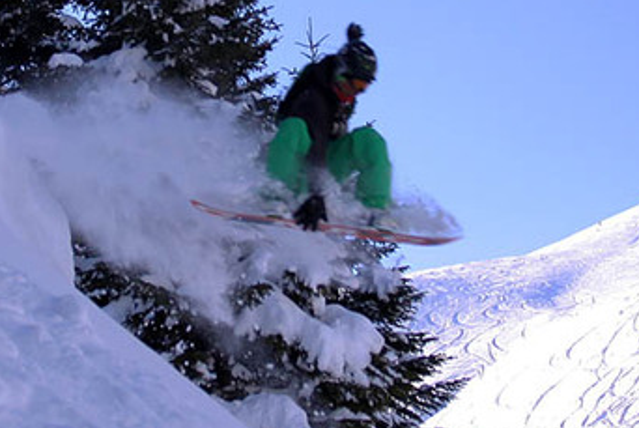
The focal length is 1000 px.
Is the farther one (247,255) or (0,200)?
(247,255)

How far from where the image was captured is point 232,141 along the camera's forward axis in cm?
1029

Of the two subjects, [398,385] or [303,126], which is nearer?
[303,126]

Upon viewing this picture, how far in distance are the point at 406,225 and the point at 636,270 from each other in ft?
136

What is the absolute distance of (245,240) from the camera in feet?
32.8

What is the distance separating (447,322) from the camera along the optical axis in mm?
46606

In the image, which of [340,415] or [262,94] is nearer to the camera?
[340,415]

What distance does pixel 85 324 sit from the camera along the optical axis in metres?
4.78

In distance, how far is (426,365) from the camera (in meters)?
11.6

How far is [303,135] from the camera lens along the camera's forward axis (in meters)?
8.91

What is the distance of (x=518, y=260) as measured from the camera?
59.5 metres

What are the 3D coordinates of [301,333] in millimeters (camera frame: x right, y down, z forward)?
(-176, 1165, 9735)

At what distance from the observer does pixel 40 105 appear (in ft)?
32.8

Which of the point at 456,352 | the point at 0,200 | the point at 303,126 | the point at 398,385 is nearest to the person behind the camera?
the point at 0,200

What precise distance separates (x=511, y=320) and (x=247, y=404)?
3702cm

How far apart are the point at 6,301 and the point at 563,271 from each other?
50065mm

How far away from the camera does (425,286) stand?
170ft

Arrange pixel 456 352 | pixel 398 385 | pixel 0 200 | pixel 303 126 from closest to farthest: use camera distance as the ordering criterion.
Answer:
pixel 0 200 → pixel 303 126 → pixel 398 385 → pixel 456 352

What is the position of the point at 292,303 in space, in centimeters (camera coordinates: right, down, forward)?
(-27, 89, 994)

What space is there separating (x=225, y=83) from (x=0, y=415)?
817cm

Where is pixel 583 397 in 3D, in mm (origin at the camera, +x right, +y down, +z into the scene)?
(8429, 5845, 32197)

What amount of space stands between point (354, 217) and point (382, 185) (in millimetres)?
409

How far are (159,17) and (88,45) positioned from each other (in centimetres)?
138
